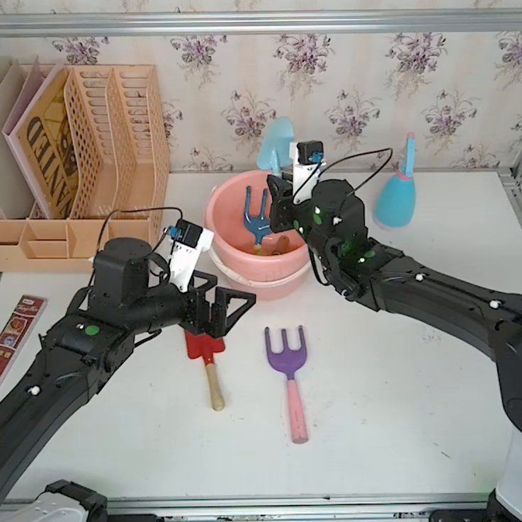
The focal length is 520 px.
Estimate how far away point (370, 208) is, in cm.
115.2
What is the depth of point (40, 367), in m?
0.529
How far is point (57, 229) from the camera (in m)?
1.026
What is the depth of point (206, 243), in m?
0.704
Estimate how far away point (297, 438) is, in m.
0.826
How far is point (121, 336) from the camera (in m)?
0.591
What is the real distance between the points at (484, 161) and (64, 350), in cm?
107.9
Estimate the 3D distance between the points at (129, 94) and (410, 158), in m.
0.599
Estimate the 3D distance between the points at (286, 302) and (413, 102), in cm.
52.8
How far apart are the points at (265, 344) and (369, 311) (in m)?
0.315
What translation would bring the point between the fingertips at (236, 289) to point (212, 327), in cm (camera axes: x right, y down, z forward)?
-2.8, 3.9, -8.6
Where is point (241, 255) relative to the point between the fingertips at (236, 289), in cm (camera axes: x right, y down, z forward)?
0.4, -4.5, 8.8
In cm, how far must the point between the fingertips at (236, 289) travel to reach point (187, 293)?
10.4
